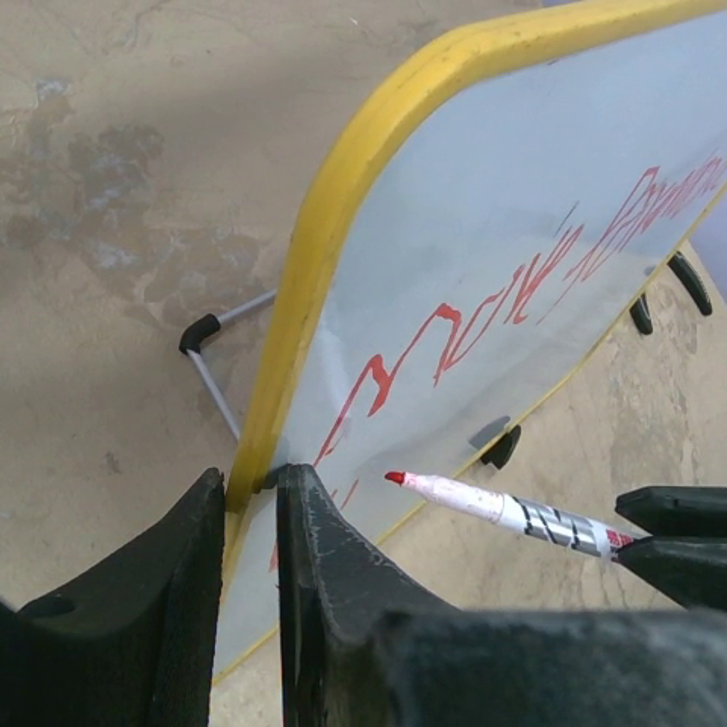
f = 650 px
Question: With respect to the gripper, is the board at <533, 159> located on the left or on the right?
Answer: Right

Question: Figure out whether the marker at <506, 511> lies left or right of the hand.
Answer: Right

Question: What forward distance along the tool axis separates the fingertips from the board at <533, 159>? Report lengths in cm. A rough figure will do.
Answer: 4 centimeters

